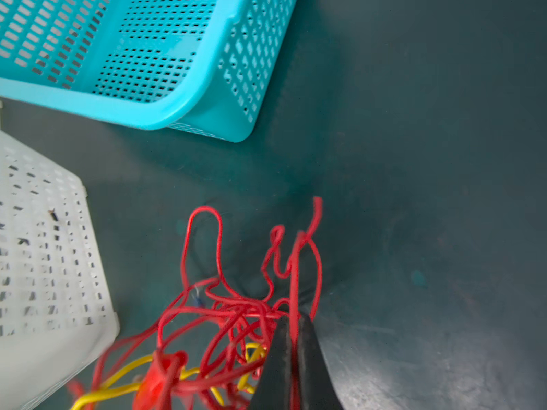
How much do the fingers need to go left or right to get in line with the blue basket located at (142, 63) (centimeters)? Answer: left: 20.0
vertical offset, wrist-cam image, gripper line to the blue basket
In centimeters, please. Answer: up: 10.2
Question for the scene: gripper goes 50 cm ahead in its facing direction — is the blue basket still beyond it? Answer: No
